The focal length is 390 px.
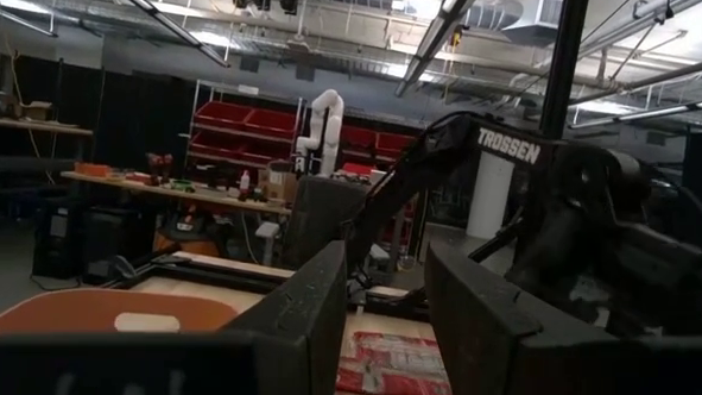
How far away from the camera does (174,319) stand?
1.329 ft

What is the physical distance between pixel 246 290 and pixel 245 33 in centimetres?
473.5

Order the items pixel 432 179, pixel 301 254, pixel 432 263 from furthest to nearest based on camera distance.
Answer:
pixel 301 254
pixel 432 179
pixel 432 263

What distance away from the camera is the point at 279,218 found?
10.236 feet

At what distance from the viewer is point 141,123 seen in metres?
4.164

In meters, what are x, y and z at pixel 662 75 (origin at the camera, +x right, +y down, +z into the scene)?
(3.291, -1.289, 3.972)

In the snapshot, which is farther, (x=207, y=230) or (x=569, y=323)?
(x=207, y=230)

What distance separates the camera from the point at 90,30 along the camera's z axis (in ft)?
15.679

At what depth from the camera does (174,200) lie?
11.025 ft

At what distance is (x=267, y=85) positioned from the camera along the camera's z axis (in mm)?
5066

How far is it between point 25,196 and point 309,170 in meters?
2.604

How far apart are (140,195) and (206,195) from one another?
0.607 metres

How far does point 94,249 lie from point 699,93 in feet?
20.328

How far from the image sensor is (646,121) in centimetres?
484.3

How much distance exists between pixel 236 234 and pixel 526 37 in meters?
3.266

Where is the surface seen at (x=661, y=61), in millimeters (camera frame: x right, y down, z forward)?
(3212, -1411, 3891)

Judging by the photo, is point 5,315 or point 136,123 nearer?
point 5,315

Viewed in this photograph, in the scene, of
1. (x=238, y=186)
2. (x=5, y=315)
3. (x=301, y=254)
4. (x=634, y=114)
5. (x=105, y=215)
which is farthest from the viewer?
(x=634, y=114)

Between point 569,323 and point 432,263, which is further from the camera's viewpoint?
point 432,263

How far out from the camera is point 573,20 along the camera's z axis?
73.4 centimetres

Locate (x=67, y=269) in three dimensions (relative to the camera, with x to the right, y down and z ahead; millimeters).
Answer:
(-2173, 549, 2949)

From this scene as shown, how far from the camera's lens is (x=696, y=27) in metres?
3.289

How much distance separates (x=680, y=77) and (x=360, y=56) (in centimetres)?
346.2
